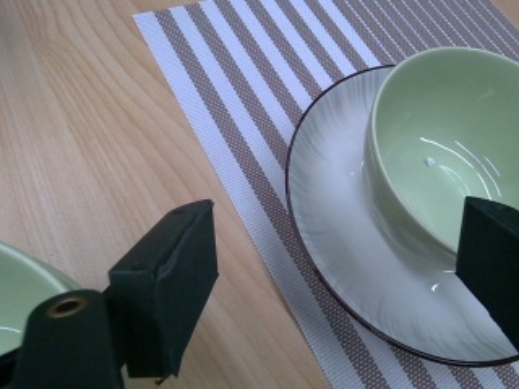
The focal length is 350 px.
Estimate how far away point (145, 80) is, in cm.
23.0
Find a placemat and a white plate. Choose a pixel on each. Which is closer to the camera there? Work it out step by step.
Placemat: pixel (250, 54), depth ≈ 25.5 cm
White plate: pixel (409, 299), depth ≈ 19.5 cm
Compare the depths: 19.5 < 25.5
Closer: white plate
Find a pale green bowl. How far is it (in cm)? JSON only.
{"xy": [477, 133], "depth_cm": 21.9}
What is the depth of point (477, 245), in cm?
8.9
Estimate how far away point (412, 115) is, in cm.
21.4
